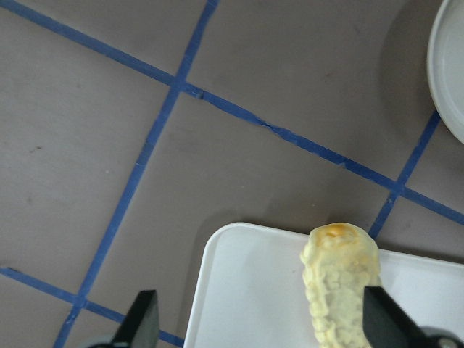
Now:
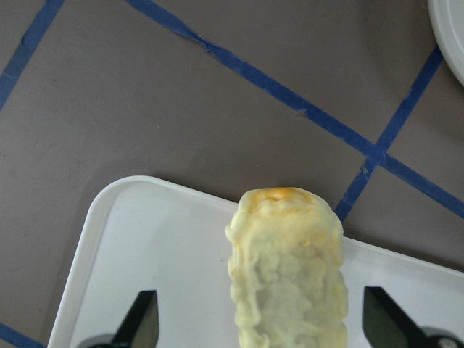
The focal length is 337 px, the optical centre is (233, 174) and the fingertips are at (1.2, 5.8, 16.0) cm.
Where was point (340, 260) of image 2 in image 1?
[378, 271]
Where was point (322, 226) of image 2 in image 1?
[366, 251]
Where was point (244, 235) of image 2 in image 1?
[315, 261]
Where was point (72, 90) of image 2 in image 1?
[183, 169]
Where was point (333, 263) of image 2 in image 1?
[373, 273]
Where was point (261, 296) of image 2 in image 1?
[328, 297]
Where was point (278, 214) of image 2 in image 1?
[336, 246]
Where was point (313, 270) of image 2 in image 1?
[361, 279]
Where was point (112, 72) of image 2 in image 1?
[208, 154]
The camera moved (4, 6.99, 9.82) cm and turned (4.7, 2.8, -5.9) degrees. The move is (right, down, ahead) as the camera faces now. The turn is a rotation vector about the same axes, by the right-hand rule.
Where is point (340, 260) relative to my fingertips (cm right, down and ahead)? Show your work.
Match in image 1: (378, 271)
Lens distortion: small
Without the rotation = (378, 271) rotated by (-4.7, -2.8, 5.9) degrees = (351, 313)
Disparity in y = 313 − 260 = 53 px
Pixels from centre = 313 − 174 = 139 px
Depth = (focal length × move down − pixels from centre × move ahead) / disparity = (337 × 6.99 − 139 × 9.82) / 53 = (2355.63 − 1364.98) / 53 = 990.65 / 53 = 18.7 cm
Right of the camera = (x − centre x) × depth / focal length = (340 − 233) × 18.7 / 337 = 5.9 cm
Down from the camera = (y − centre y) × depth / focal length = (260 − 174) × 18.7 / 337 = 4.8 cm
From the fingertips = (right, down, depth) − fingertips = (5.9, 4.8, 18.7) − (1.2, 5.8, 16.0) = (4.7, -1.0, 2.7) cm
Is that point where the fingertips would close? no
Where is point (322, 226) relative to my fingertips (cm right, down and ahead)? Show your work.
Match in image 1: (366, 251)
Lens distortion: small
Without the rotation = (366, 251) rotated by (-4.7, -2.8, 5.9) degrees = (340, 292)
Disparity in y = 292 − 226 = 66 px
Pixels from centre = 292 − 174 = 118 px
Depth = (focal length × move down − pixels from centre × move ahead) / disparity = (337 × 6.99 − 118 × 9.82) / 66 = (2355.63 − 1158.76) / 66 = 1196.87 / 66 = 18.1 cm
Right of the camera = (x − centre x) × depth / focal length = (322 − 233) × 18.1 / 337 = 4.8 cm
Down from the camera = (y − centre y) × depth / focal length = (226 − 174) × 18.1 / 337 = 2.8 cm
From the fingertips = (right, down, depth) − fingertips = (4.8, 2.8, 18.1) − (1.2, 5.8, 16.0) = (3.6, -3.0, 2.1) cm
Is that point where the fingertips would close? no
